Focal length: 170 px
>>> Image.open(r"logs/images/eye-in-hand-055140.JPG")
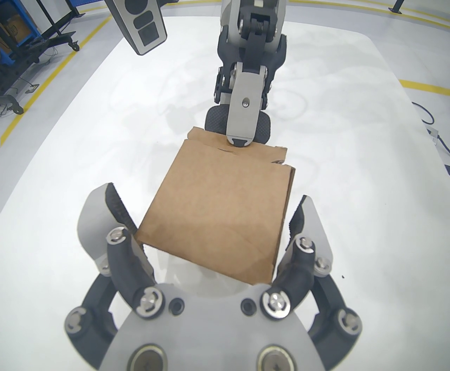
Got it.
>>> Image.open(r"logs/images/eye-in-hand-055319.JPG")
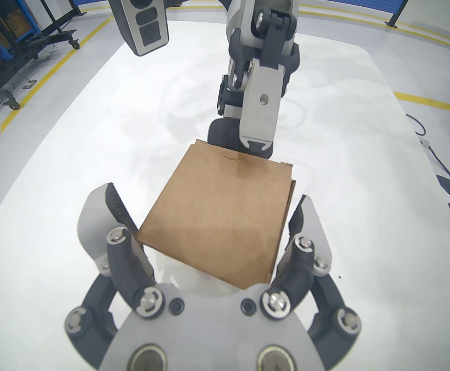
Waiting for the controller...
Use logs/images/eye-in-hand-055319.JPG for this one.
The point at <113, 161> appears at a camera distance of 22.1 centimeters.
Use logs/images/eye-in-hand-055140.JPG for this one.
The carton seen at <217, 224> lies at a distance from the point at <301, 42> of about 45.9 centimeters.
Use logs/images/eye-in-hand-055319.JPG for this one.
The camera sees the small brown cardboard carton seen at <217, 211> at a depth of 10.5 centimeters.
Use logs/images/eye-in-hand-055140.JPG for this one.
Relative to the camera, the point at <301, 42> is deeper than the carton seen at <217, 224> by 24.2 centimeters.
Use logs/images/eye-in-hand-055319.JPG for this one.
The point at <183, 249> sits 9.4 centimeters from the camera.
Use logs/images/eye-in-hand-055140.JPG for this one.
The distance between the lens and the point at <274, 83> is 28.5 centimeters.
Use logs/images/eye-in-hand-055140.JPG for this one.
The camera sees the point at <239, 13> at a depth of 10.8 centimeters.
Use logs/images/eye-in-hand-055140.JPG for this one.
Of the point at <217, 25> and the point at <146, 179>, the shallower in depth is the point at <146, 179>.
